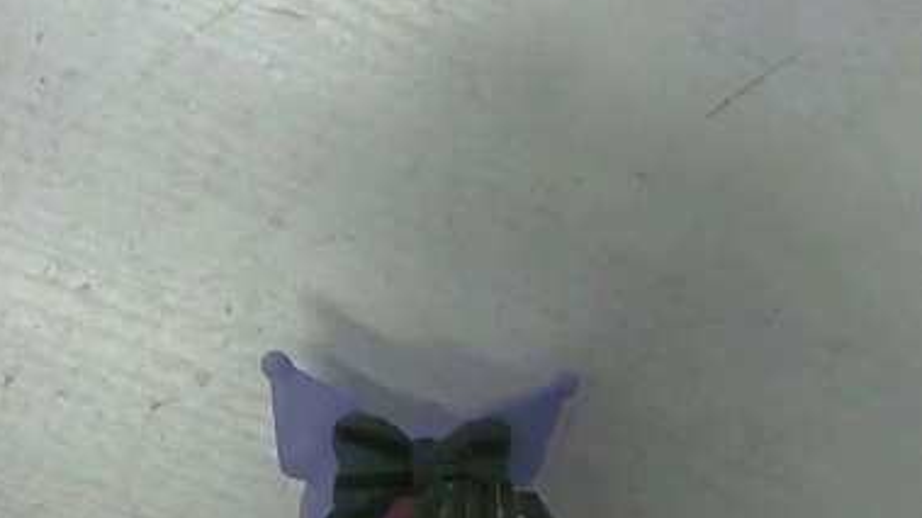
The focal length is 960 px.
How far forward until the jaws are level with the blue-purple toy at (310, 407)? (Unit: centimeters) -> Approx. 2.6 cm.
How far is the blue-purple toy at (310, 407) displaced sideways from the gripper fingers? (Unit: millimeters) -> That's 30 mm left.
